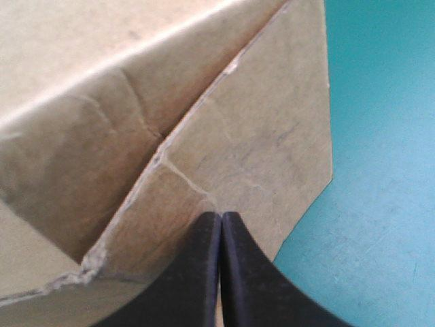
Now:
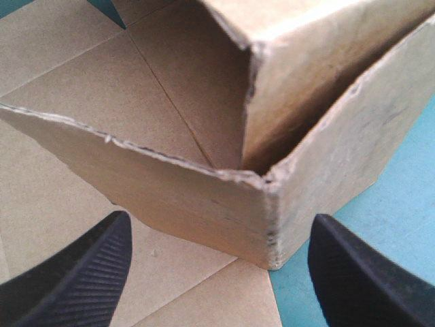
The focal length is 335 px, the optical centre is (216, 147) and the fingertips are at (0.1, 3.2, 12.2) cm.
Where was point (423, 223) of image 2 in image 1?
[384, 233]
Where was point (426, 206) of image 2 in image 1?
[386, 213]
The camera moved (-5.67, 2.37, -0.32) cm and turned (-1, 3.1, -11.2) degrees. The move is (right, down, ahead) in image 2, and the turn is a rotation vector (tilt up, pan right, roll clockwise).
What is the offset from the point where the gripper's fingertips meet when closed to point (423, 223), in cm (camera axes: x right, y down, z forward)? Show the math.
Match in image 1: (384, 233)
Lens distortion: small
Without the rotation = (384, 233) rotated by (1, -3.1, 11.2) degrees = (343, 253)
Parallax in x = 343 − 423 = -80 px
Pixels from centre = 343 − 216 = 127 px
Depth = (focal length × move right − pixels from centre × move ahead) / parallax = (335 × (-5.67) − 127 × (-0.32)) / (-80) = (-1899.45 − (-40.64)) / (-80) = -1858.81 / (-80) = 23.2 cm
Right of the camera = (x − centre x) × depth / focal length = (423 − 216) × 23.2 / 335 = 14.3 cm
Down from the camera = (y − centre y) × depth / focal length = (223 − 147) × 23.2 / 335 = 5.3 cm
Offset = (right, down, depth) − fingertips = (14.3, 5.3, 23.2) − (0.1, 3.2, 12.2) = (14.2, 2.1, 11.0) cm
Would the fingertips close on that exact spot? no
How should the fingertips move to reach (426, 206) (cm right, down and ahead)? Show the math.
Match in image 1: (386, 213)
Lens distortion: small
Without the rotation = (386, 213) rotated by (1, -3.1, 11.2) degrees = (348, 235)
Parallax in x = 348 − 426 = -78 px
Pixels from centre = 348 − 216 = 132 px
Depth = (focal length × move right − pixels from centre × move ahead) / parallax = (335 × (-5.67) − 132 × (-0.32)) / (-78) = (-1899.45 − (-42.24)) / (-78) = -1857.21 / (-78) = 23.8 cm
Right of the camera ≈ 14.7 cm
Down from the camera ≈ 4.1 cm
Offset = (right, down, depth) − fingertips = (14.7, 4.1, 23.8) − (0.1, 3.2, 12.2) = (14.6, 0.9, 11.6) cm
Would the fingertips close on that exact spot? no
